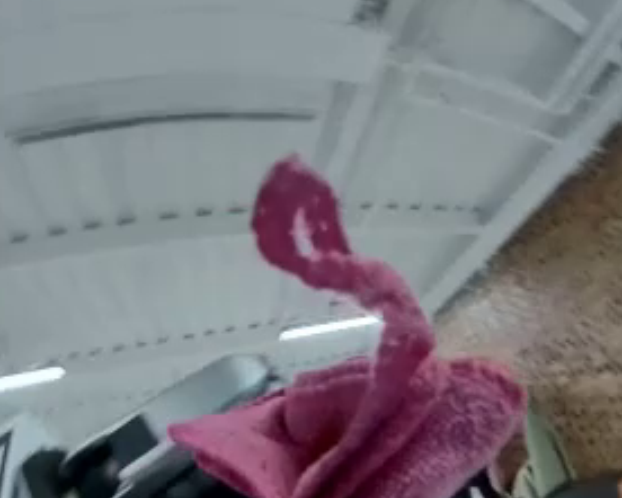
<question>Please determine how far apart point <465, 183> and point <528, 294> are. Give it in feet. No need to be exact. Say it as you would aloud.</question>
<answer>Three feet.</answer>
<question>Please determine how far apart point <602, 118> and point <341, 125> are. Give it in feet. No need to be exact. Say it as you would aloud.</question>
<answer>Six feet.</answer>
<question>Please determine how far apart point <61, 145> and point <370, 253> are. Give it in feet. No need to be exact. Say it as you would aloud.</question>
<answer>Eight feet.</answer>
<question>Camera-wise, point <341, 125> or point <528, 294>, which is closer?</question>
<answer>Point <341, 125>.</answer>
